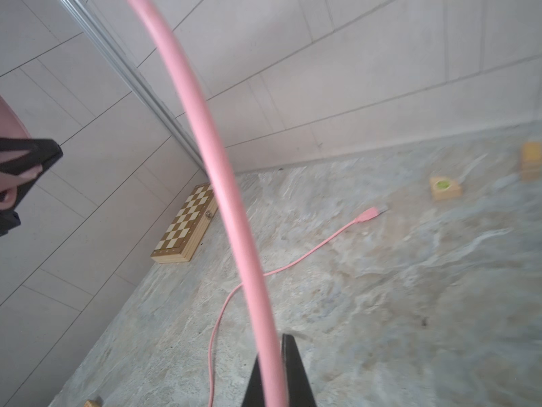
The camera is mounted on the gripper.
please estimate depth for the spot at pixel (x=173, y=215)
I need it in mm.
700 millimeters
Work out whether the spot at pixel (x=315, y=251) or the spot at pixel (x=41, y=153) is the more distant one.
the spot at pixel (x=315, y=251)
Next: the spot at pixel (x=131, y=96) or the spot at pixel (x=517, y=187), which is closer to the camera?
the spot at pixel (x=517, y=187)
For the log: distance between the spot at pixel (x=517, y=187) and the spot at pixel (x=315, y=251)? I need it in mm.
251 millimeters
Tell me if the spot at pixel (x=154, y=62) is farther away than the spot at pixel (x=498, y=302). Answer yes or no.
yes
Estimate the true distance between the spot at pixel (x=41, y=153) and the spot at pixel (x=173, y=215). I need it in mm.
457 millimeters
Distance between the spot at pixel (x=131, y=96) and the spot at pixel (x=154, y=62) please
I need it in mm.
118 millimeters
